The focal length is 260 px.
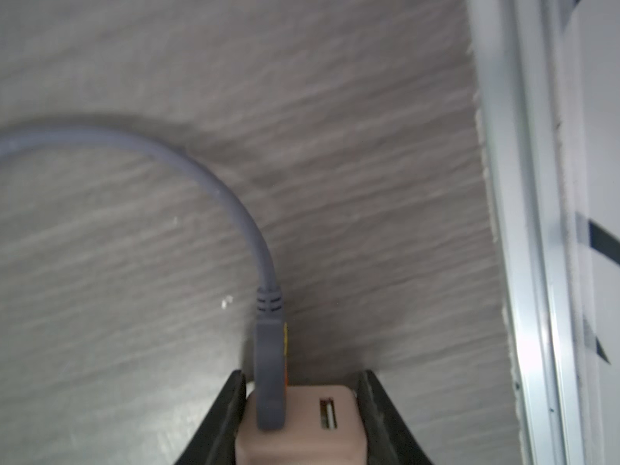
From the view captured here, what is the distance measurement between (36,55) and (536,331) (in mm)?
189

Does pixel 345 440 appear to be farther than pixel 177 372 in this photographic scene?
No

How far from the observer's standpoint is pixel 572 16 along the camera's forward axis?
0.082 meters

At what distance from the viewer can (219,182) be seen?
0.081 metres

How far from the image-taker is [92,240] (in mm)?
88

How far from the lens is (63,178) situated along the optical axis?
0.085 m

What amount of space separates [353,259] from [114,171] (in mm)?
84

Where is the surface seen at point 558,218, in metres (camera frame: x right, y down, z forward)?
(0.086, -0.005, 0.092)

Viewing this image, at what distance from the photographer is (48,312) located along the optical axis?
93mm

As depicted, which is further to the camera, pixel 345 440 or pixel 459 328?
pixel 459 328

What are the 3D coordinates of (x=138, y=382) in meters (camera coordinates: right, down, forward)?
(-0.067, 0.054, 0.099)

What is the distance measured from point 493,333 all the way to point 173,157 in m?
0.126

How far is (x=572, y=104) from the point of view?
0.086 m

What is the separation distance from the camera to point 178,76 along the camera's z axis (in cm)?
8.0

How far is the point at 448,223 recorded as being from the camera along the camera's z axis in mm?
90

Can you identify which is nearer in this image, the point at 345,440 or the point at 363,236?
the point at 345,440

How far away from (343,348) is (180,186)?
0.079 metres
